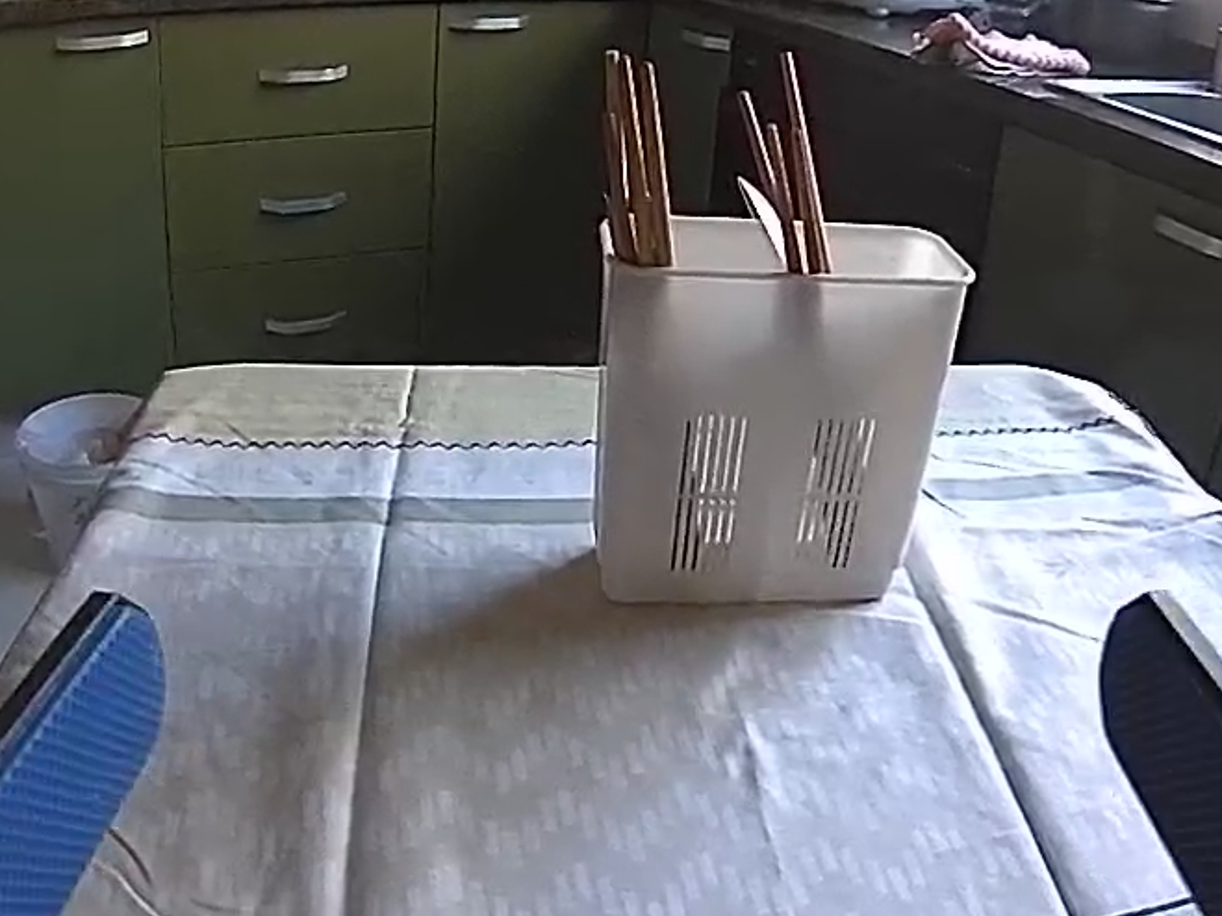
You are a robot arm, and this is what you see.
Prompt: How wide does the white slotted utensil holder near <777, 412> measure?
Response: 13.5 cm

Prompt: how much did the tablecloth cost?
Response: Can't tell its price from a photo.

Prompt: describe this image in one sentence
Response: A white slotted holder with brown sticks in it stands on a cloth-covered table in a kitchen, with a blue gripper finger on the left and a black one on the right.

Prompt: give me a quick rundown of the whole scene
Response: It's a kitchen with green cabinets and a dark countertop running around the back. In front is a table with a pale patterned tablecloth, and a white plastic holder with brown sticks stands on it. A white bucket sits on the floor to the left, and a pink and white cloth lies on the counter near the sink.

